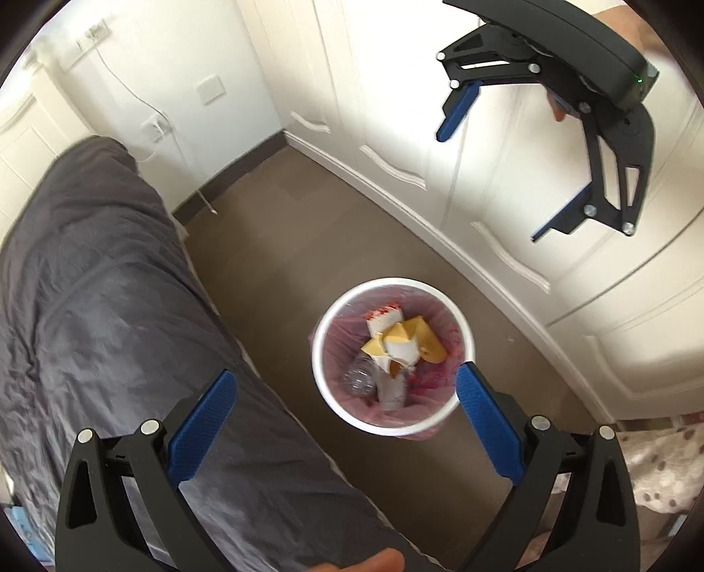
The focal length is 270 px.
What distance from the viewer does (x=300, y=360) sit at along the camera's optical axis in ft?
2.240

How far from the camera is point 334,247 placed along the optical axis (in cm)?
79.7

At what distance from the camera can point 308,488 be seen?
0.221 m

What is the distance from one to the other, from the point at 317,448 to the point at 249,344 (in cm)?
47.7

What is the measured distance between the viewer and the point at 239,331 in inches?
28.70

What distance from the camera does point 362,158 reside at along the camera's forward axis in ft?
2.335

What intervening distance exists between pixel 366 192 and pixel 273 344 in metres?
0.552

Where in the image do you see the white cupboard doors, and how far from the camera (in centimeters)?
(506, 167), 36.7 centimeters

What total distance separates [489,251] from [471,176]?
7.92 inches

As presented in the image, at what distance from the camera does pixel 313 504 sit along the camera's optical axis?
8.17 inches

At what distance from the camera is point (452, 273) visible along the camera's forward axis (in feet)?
2.405

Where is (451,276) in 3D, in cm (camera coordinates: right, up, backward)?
(28.3, 5.2, -72.9)

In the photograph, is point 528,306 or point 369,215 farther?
point 369,215

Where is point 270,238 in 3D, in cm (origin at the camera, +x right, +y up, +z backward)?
(-26.0, 18.1, -83.6)

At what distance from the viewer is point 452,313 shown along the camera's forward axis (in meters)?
0.420

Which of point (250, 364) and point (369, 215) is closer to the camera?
point (250, 364)

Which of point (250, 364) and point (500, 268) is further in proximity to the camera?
point (500, 268)

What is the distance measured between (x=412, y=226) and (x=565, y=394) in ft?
2.259
